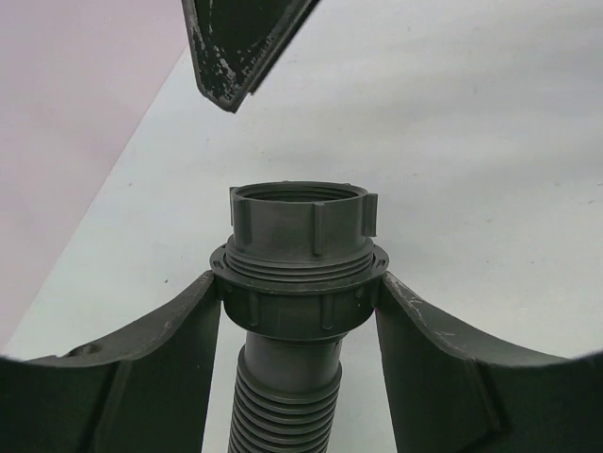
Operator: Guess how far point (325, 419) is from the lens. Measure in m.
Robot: 0.14 meters
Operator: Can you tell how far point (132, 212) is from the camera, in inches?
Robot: 21 inches
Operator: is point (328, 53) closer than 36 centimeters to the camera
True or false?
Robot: false
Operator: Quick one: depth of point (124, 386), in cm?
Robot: 7 centimeters
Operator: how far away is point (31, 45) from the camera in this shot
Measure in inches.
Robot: 19 inches
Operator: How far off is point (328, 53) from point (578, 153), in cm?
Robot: 35 centimeters
